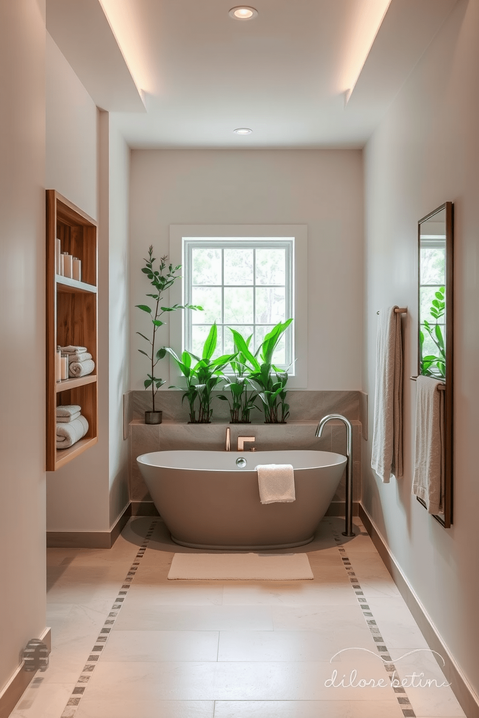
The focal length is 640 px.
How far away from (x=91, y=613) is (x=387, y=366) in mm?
1922

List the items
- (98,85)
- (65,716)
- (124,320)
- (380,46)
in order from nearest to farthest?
1. (65,716)
2. (380,46)
3. (98,85)
4. (124,320)

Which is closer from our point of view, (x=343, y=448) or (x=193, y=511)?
(x=193, y=511)

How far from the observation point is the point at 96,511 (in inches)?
155

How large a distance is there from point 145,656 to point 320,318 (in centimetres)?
281

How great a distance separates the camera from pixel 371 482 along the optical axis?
4.26m

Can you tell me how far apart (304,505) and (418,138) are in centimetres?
215

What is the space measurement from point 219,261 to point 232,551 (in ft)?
7.08

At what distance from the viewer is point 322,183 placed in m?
4.70

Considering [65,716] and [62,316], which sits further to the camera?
[62,316]

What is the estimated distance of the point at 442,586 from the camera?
2.59 m

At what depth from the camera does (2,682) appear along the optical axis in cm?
209

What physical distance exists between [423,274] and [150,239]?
2.42m

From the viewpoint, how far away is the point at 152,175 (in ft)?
15.4

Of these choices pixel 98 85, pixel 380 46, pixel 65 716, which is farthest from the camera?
pixel 98 85

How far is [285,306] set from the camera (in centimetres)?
485

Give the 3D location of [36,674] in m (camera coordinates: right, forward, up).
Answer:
(-0.78, 2.45, -1.21)

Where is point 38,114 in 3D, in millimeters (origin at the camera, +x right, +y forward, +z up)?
(-753, 2381, 917)

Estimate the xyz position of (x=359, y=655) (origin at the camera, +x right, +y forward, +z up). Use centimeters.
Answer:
(49, 261, -122)

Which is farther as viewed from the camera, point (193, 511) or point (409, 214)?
point (193, 511)

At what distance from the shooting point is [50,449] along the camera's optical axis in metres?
2.49

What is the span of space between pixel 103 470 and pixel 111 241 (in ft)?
4.72

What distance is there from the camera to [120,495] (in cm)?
430
